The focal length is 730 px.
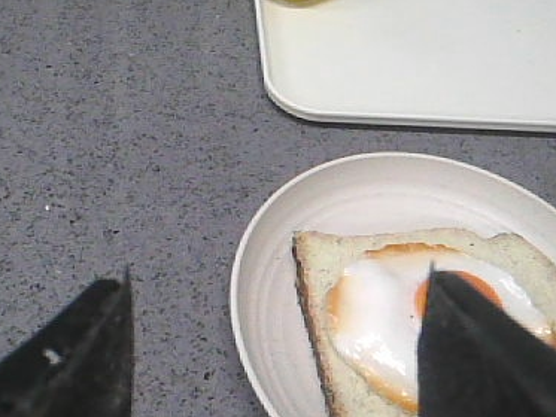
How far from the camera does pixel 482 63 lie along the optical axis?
0.515 metres

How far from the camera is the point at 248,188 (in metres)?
0.405

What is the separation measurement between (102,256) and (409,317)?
0.149 m

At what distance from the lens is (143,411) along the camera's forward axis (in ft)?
1.033

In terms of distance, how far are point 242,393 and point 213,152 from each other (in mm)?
145

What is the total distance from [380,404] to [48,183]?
0.658 feet

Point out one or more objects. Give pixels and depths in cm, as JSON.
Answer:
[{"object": "tray", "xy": [497, 23], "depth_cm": 55.1}]

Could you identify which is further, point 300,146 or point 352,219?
point 300,146

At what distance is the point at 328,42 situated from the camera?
49.9 centimetres

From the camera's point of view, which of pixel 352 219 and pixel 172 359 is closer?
pixel 172 359

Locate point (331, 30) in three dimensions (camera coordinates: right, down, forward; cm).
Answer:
(3.8, -12.6, 50.8)

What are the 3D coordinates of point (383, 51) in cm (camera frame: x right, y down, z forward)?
(7.4, -10.9, 50.2)

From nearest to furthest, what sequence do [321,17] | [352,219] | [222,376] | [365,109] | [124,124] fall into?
1. [222,376]
2. [352,219]
3. [124,124]
4. [365,109]
5. [321,17]

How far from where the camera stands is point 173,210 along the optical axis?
0.386m

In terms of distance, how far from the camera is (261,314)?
0.346m

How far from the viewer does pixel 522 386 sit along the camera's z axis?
85mm

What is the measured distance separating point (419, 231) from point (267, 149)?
103 mm

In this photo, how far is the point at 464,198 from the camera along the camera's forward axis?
40.7 cm
